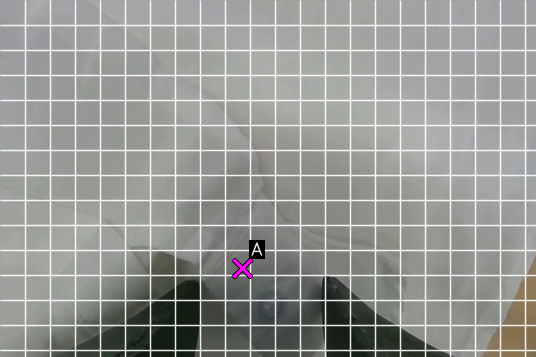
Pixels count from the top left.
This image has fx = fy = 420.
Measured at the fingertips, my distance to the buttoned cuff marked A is 1.0 cm.
